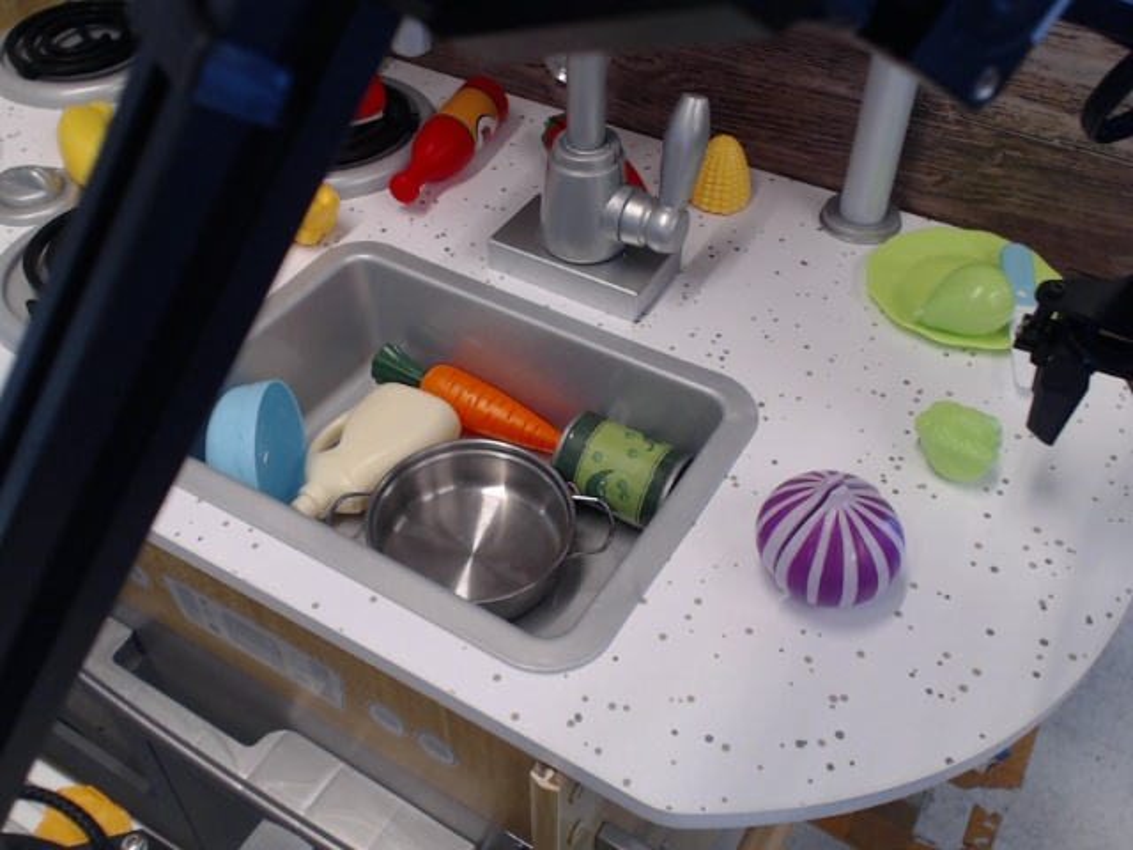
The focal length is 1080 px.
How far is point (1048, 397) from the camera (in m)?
0.40
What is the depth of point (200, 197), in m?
0.12
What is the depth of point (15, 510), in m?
0.13
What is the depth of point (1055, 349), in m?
0.39
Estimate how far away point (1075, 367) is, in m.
0.39
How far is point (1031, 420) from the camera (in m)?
0.42
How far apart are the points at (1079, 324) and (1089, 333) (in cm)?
0.5
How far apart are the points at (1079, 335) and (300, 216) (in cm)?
33.8
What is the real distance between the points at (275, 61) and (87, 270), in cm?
3.3
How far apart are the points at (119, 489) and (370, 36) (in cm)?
6.6
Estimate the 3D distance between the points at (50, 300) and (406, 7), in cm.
5.6
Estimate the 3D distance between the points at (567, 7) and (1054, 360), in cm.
33.7
